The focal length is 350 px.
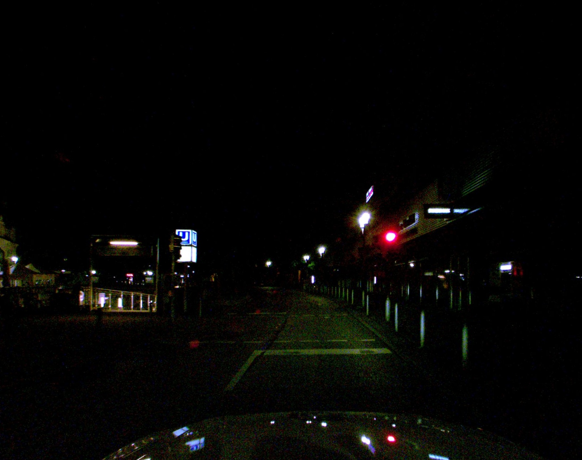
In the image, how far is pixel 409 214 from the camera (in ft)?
53.5

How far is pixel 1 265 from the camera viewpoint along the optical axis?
4622 centimetres

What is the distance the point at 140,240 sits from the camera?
53.7 ft

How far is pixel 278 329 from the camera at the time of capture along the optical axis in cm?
1052

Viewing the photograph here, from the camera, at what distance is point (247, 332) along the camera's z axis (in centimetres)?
1000

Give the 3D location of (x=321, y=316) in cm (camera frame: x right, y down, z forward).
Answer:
(129, 348, 1386)

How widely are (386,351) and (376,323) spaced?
4234mm

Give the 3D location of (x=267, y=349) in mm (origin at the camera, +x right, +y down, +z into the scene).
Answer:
(-492, 2569, 7430)

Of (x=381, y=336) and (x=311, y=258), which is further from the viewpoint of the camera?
(x=311, y=258)

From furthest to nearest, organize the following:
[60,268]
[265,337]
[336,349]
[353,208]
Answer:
[60,268]
[353,208]
[265,337]
[336,349]

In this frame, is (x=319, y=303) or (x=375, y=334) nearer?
(x=375, y=334)

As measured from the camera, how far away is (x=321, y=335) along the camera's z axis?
899 centimetres

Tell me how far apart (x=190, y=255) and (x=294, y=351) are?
33.9 feet

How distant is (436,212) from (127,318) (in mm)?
12118

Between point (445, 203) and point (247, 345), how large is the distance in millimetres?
7665

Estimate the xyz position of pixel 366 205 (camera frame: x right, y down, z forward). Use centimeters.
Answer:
(638, -193, 2901)

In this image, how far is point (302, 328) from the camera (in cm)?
1057

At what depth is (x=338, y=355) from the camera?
666 centimetres

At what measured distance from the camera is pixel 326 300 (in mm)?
23937

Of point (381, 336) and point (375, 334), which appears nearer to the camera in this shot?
point (381, 336)

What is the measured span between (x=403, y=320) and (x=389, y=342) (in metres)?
3.92

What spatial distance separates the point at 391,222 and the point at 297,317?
9144 mm

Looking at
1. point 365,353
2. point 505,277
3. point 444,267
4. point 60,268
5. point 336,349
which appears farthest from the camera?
point 60,268
